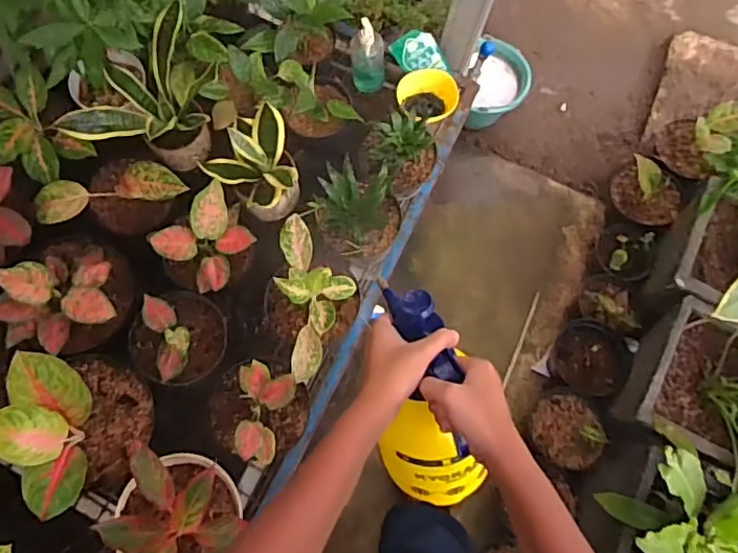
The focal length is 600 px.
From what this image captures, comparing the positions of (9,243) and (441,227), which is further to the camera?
(441,227)

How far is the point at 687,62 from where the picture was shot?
6.308 ft

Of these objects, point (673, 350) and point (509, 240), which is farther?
point (509, 240)

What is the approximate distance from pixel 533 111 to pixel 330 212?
0.983 metres

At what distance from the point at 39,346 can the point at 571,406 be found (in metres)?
1.138

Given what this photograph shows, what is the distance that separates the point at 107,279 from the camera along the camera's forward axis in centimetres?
108.4

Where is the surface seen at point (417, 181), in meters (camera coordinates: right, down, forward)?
(0.096, -0.198, 1.241)

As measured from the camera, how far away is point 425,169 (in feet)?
4.060

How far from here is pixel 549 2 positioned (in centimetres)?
206.7

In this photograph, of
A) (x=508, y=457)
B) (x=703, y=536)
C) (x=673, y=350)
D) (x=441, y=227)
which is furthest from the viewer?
(x=441, y=227)

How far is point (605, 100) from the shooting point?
192.5 centimetres

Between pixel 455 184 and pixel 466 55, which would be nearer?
pixel 466 55

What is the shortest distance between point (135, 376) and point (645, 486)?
971 millimetres

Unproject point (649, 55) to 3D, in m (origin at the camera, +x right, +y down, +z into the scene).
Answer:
(0.890, -0.711, 1.977)

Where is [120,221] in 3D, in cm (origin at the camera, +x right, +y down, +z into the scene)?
(-51.1, -11.5, 119.1)

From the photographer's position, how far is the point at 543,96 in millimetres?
1882

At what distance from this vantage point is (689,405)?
1.271 m

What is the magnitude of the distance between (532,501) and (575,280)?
1.268 meters

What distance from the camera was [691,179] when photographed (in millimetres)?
1603

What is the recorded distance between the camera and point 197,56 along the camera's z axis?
47.25 inches

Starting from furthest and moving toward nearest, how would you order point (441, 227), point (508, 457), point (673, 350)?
point (441, 227) → point (673, 350) → point (508, 457)

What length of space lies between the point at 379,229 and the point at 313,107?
0.978 ft

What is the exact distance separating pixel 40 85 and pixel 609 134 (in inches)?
61.75
